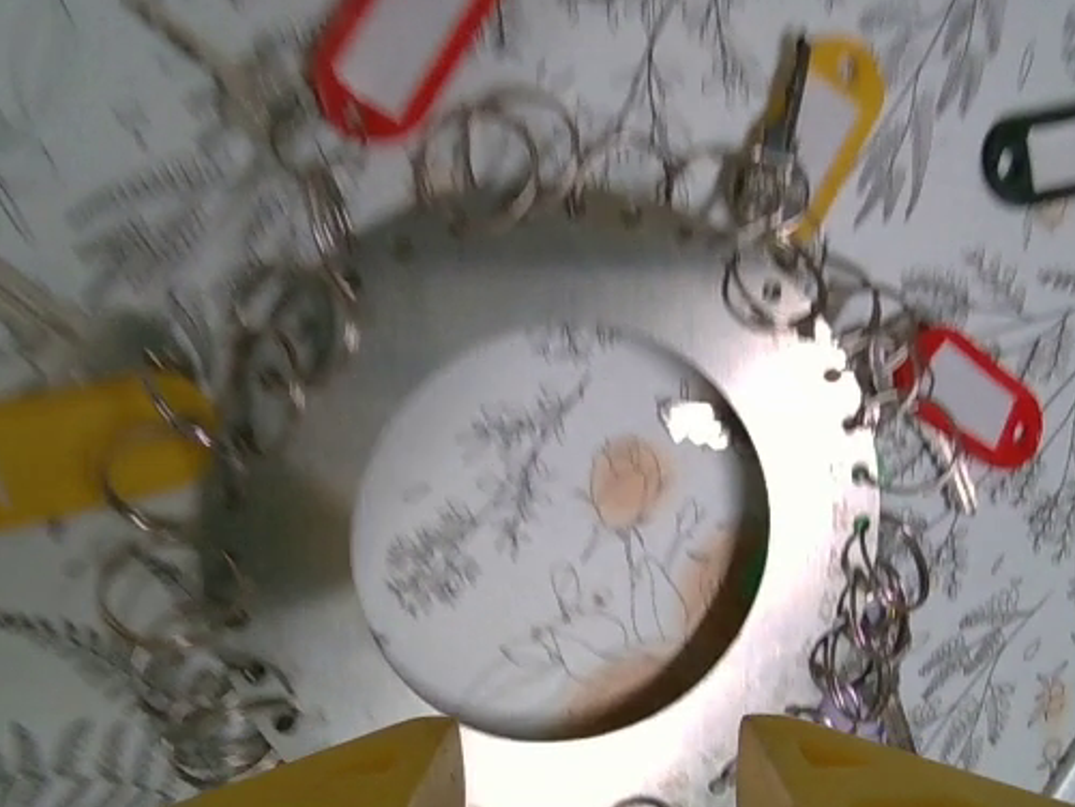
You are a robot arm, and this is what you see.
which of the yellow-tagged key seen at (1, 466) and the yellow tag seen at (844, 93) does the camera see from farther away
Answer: The yellow tag
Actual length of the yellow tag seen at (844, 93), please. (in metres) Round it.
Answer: Approx. 0.04 meters
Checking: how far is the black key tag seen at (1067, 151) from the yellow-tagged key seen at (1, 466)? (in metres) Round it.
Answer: Approx. 0.24 meters
